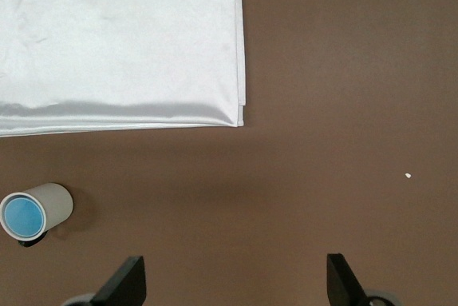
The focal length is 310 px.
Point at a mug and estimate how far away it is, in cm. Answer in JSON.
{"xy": [55, 200], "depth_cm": 60.2}
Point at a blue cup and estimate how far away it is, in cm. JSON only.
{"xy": [22, 216], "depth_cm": 57.7}
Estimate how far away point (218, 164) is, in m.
0.60
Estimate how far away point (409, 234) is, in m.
0.59
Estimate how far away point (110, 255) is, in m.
0.66
